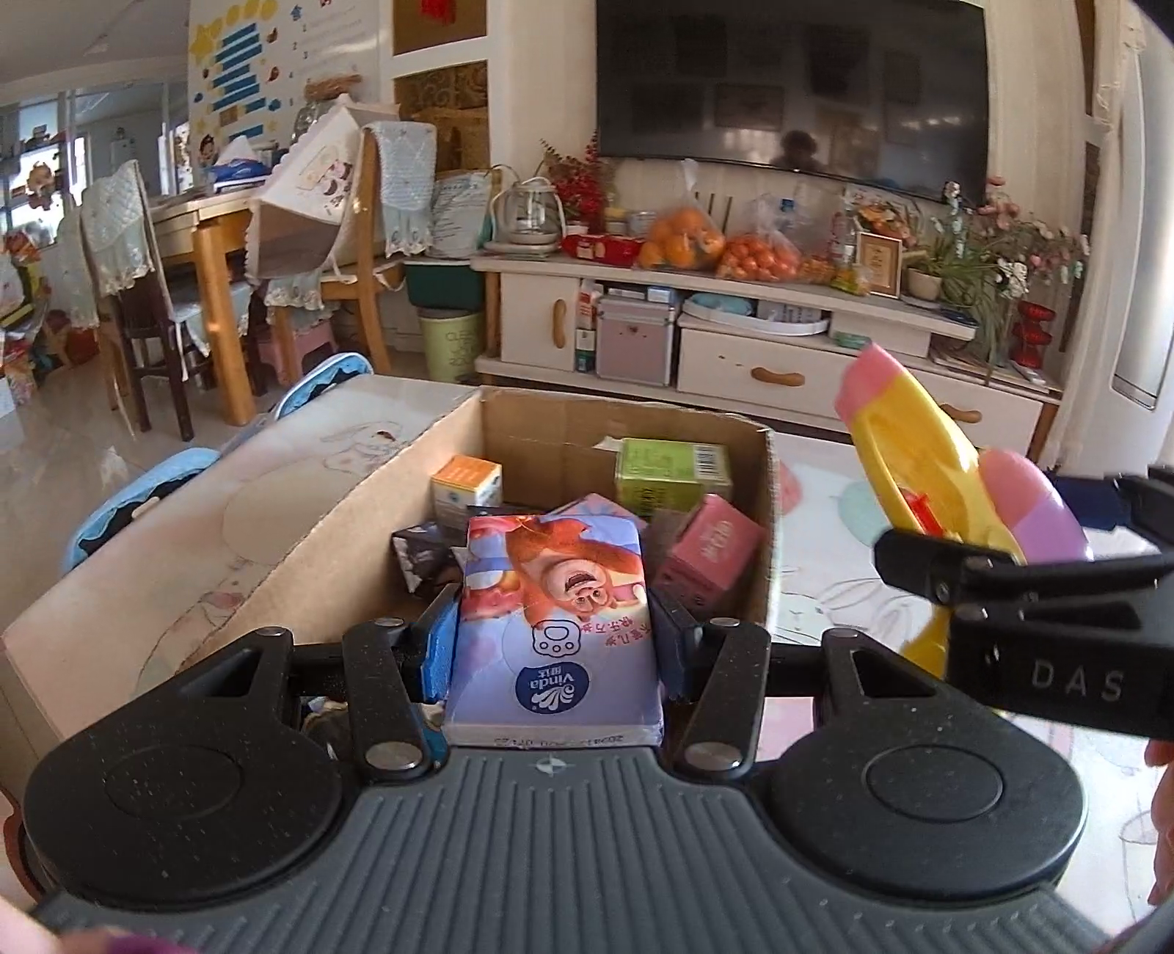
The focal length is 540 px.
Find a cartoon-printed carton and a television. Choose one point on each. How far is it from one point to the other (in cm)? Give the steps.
Cartoon-printed carton: at (556, 660), depth ≈ 11.5 cm
Television: at (858, 91), depth ≈ 97.3 cm
Gap in the image plane ≈ 133.4 cm
Depth gap = 97.3 − 11.5 = 85.8 cm
Distance = √(gap in the image plane² + depth gap²) = √(133.4² + 85.8²) = 158.6 cm
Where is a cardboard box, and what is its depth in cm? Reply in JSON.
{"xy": [658, 488], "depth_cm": 28.6}
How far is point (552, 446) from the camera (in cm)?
34.6
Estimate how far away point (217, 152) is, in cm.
168.2
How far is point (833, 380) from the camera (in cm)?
122.8
